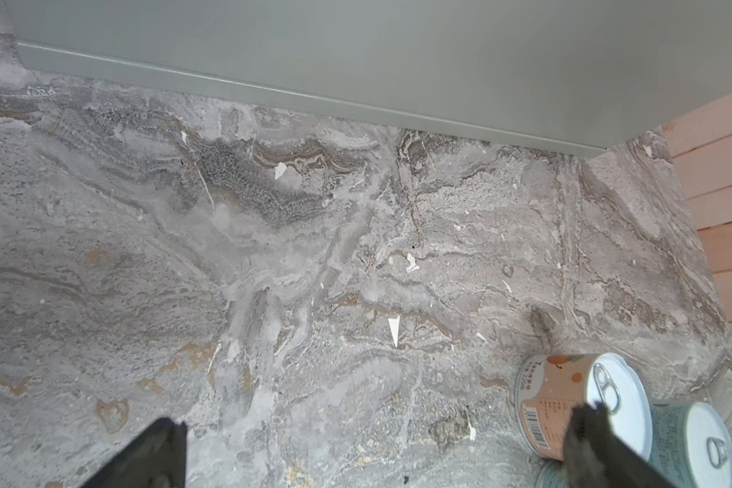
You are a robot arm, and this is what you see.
Question: How far does the camera sit from the pink-labelled can seen at (561, 382), in centimeters? Digits only.
Answer: 28.4

Question: which way to nudge the arm for the pink-labelled can seen at (561, 382), left or right
Answer: right

